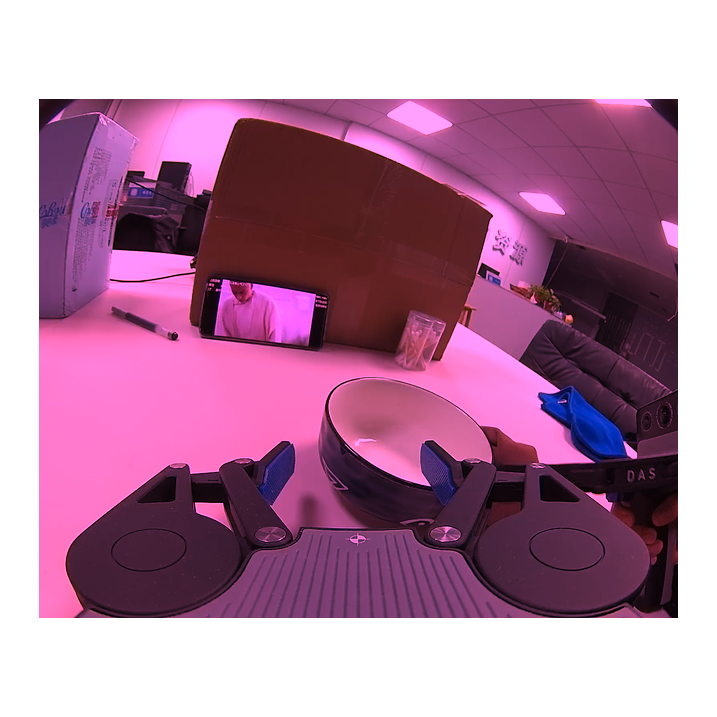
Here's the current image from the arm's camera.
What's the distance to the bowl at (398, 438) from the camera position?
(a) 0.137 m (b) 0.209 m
(b)

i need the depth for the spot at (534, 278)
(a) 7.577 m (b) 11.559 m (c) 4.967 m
(c)

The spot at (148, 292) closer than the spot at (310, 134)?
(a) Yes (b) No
(b)

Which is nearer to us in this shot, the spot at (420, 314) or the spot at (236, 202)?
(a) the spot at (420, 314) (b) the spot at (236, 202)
(b)

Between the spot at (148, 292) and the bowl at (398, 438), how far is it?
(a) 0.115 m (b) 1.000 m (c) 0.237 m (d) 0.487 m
(d)

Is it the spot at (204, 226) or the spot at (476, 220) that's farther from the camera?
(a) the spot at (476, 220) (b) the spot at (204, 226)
(a)

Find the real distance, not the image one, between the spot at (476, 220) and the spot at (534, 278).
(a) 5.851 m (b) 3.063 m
(a)

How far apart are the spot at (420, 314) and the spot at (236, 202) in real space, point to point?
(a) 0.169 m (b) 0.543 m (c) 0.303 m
(c)

